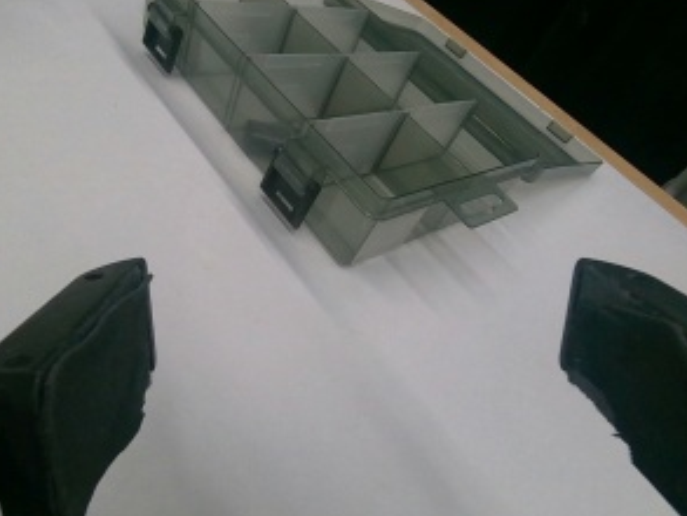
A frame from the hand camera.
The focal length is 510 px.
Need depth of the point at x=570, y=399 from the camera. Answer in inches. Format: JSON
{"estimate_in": 8.8}
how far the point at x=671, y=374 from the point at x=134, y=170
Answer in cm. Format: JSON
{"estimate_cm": 20.0}
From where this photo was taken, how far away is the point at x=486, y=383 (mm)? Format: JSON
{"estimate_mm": 212}
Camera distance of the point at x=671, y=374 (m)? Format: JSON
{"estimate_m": 0.073}
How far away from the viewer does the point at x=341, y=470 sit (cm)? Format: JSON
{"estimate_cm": 16.3}
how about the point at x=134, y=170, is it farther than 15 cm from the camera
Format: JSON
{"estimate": true}
